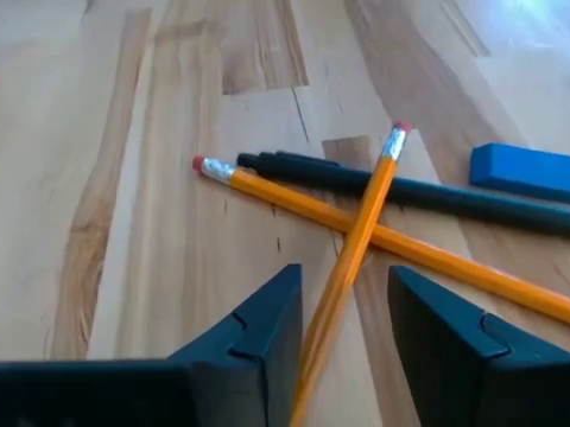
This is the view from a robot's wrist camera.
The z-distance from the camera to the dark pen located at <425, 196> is 143 millimetres.
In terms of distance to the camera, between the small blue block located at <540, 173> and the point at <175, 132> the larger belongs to the point at <175, 132>.
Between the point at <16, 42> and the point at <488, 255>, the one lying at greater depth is the point at <16, 42>.
